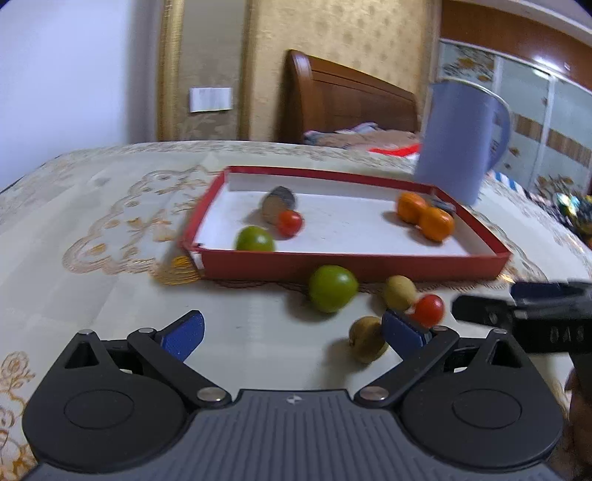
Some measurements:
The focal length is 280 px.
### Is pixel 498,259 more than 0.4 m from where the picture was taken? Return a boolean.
False

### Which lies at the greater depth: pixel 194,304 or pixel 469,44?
pixel 469,44

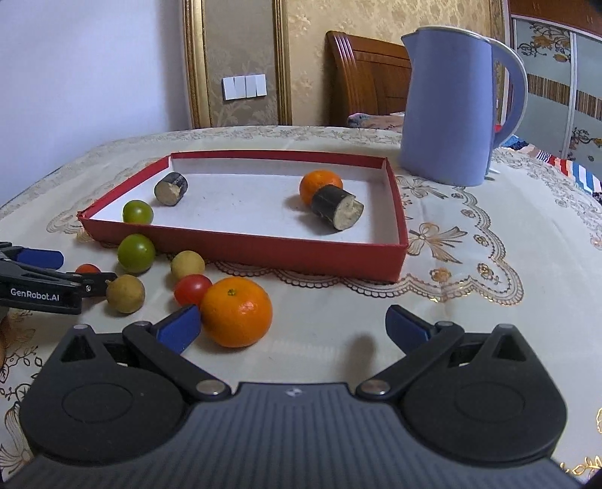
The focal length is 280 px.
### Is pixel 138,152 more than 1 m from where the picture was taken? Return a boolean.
False

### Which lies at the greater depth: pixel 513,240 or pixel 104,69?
pixel 104,69

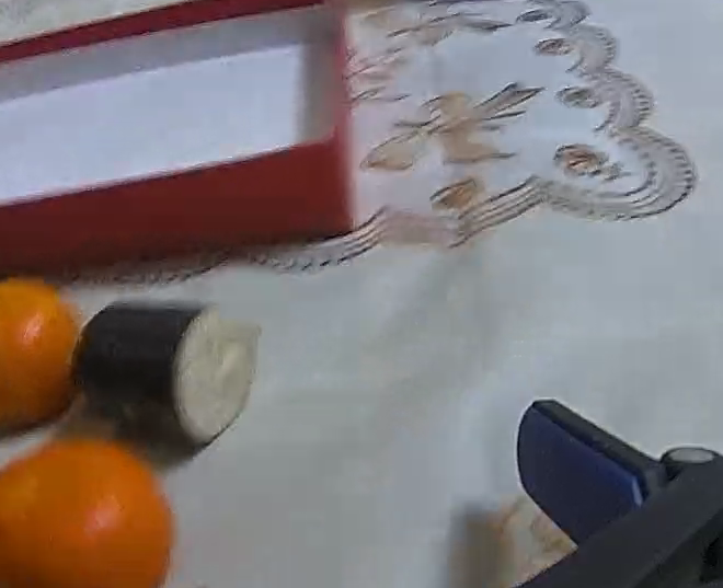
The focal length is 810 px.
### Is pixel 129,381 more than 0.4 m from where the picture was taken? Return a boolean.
False

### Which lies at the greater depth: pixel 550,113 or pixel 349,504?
pixel 550,113

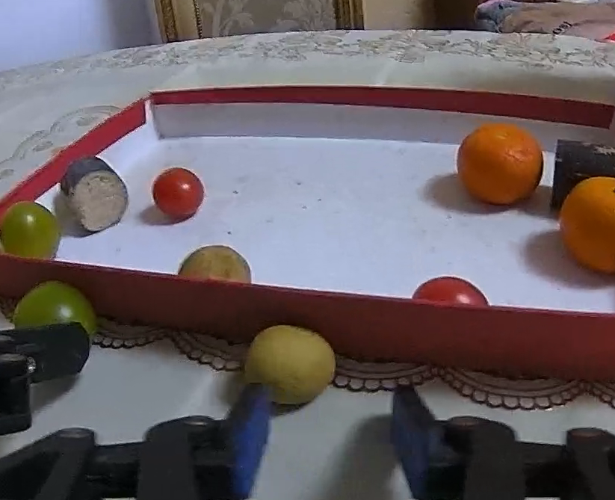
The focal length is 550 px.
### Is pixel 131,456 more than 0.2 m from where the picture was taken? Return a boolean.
False

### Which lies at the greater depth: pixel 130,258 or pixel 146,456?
pixel 130,258

